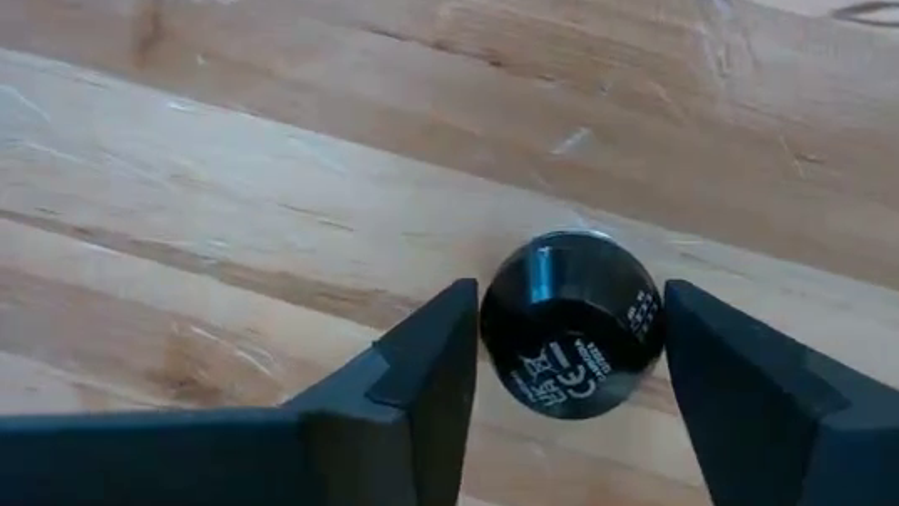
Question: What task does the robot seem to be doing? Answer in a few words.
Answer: Picking up a small object

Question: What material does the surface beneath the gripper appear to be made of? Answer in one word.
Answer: Wood

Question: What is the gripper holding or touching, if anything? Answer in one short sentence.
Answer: A shiny black round object with white printing is between the gripper's jaws.

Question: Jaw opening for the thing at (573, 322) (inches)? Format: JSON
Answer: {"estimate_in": 1.3}

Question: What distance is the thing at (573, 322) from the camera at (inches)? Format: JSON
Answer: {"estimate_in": 3.7}

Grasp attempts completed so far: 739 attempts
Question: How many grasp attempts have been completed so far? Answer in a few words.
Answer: 739 attempts

